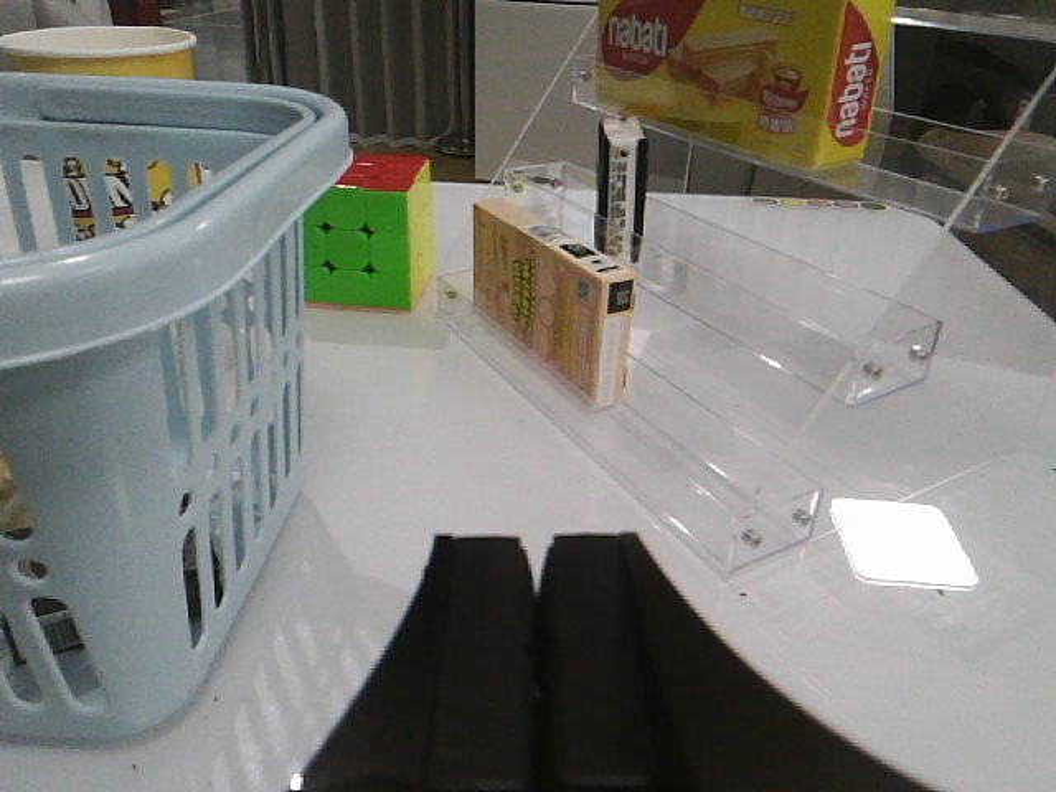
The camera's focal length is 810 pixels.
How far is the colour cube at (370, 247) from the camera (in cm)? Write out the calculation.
Actual span ≈ 11.9 cm
Edges: (370, 154), (370, 309)
Span in the image = 309 - 154 = 155 px
Depth = focal length × actual span / span in the image = 810 × 11.9 / 155 = 62.2 cm
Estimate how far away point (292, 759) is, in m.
0.283
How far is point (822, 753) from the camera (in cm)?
6.7
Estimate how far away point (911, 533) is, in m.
0.399
